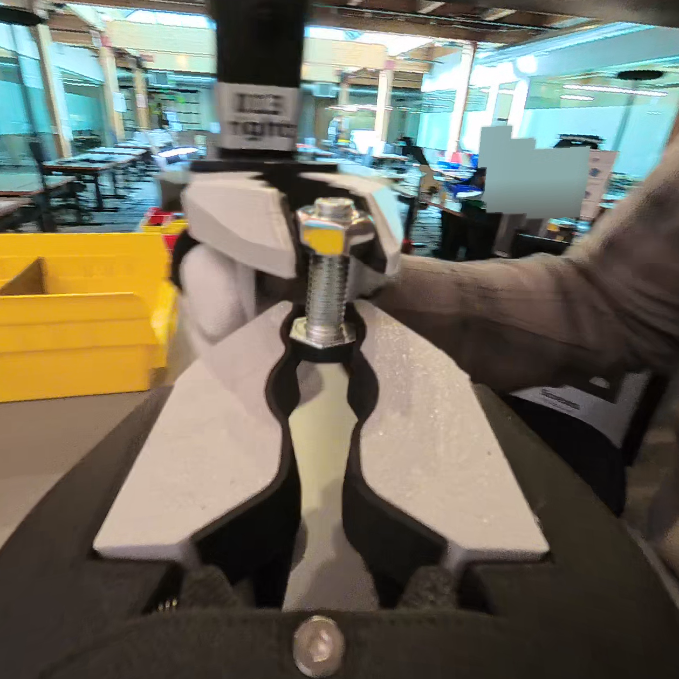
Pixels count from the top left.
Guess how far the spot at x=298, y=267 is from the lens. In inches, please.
3.8

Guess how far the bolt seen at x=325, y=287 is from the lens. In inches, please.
4.0

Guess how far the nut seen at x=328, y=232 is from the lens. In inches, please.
3.6

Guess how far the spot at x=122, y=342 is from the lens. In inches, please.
14.3

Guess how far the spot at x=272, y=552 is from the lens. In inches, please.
3.0

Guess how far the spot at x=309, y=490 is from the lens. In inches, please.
11.9

